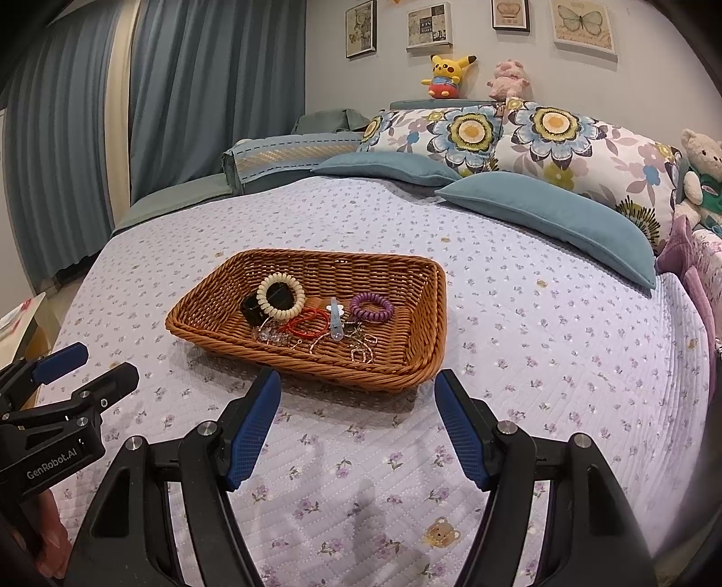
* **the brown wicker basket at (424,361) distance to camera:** 192 mm
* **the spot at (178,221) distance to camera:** 759 mm
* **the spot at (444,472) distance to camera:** 170 mm
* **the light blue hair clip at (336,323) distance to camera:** 285 mm
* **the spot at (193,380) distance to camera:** 246 mm
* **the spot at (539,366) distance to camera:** 250 mm
